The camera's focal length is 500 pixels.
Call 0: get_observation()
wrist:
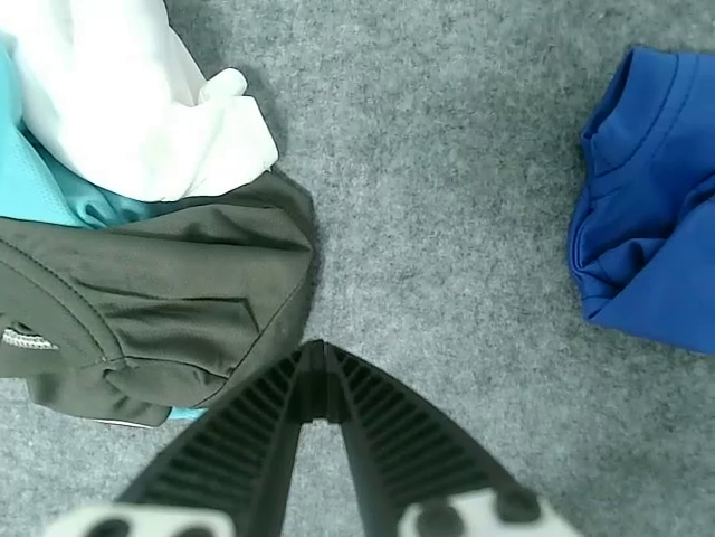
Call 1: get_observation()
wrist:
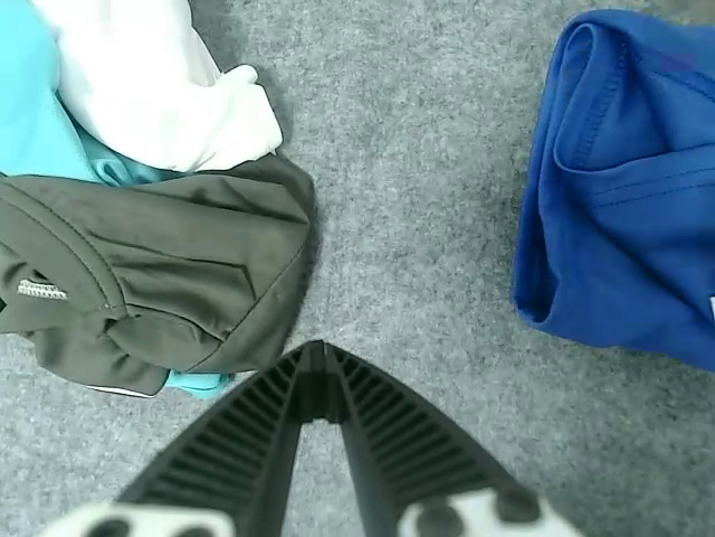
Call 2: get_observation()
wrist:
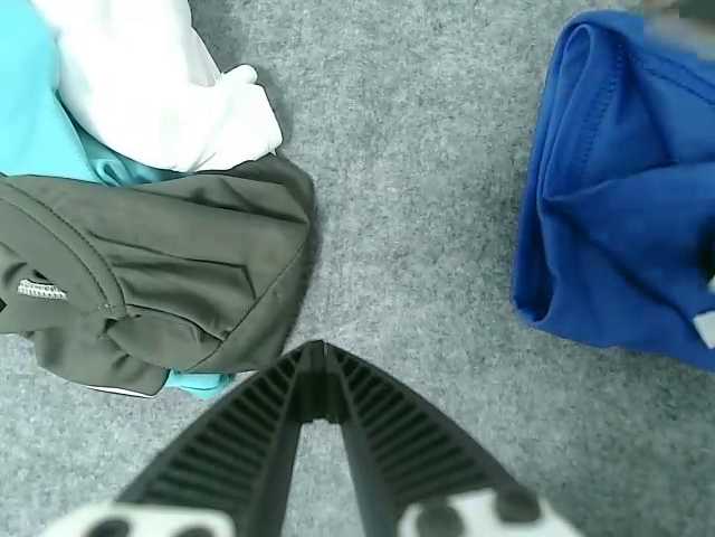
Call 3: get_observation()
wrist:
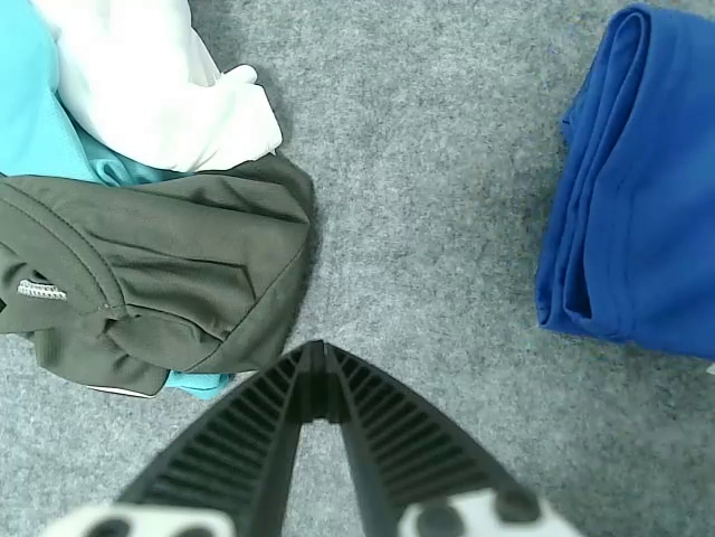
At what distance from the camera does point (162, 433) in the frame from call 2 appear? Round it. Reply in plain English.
The camera sees point (162, 433) in the frame from call 2 at a depth of 27 centimetres.

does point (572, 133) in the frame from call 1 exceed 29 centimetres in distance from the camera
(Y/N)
N

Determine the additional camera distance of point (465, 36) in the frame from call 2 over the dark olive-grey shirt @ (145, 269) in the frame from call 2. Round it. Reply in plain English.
The depth gap between the dark olive-grey shirt @ (145, 269) in the frame from call 2 and the farther point (465, 36) in the frame from call 2 is 4 centimetres.

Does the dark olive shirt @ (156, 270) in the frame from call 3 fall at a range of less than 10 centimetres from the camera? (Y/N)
N

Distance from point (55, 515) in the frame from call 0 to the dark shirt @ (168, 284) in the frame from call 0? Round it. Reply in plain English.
The distance separating the dark shirt @ (168, 284) in the frame from call 0 and point (55, 515) in the frame from call 0 is roughly 17 centimetres.

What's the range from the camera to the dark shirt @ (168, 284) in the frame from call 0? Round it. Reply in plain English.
From the lens, the dark shirt @ (168, 284) in the frame from call 0 is about 21 centimetres away.

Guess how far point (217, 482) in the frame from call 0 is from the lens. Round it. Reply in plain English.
The range from the camera to point (217, 482) in the frame from call 0 is 8 centimetres.

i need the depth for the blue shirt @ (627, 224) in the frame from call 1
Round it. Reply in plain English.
The range from the camera to the blue shirt @ (627, 224) in the frame from call 1 is 21 centimetres.

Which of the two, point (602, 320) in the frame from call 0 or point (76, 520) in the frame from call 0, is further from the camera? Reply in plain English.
Comparing point (76, 520) in the frame from call 0 and point (602, 320) in the frame from call 0, the more distant object is point (602, 320) in the frame from call 0.

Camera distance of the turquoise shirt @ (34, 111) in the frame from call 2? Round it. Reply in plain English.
Seen from the camera, the turquoise shirt @ (34, 111) in the frame from call 2 lies at a depth of 22 centimetres.

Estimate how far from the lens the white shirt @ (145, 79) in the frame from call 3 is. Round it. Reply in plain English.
Measured from the camera, the white shirt @ (145, 79) in the frame from call 3 is 23 centimetres away.

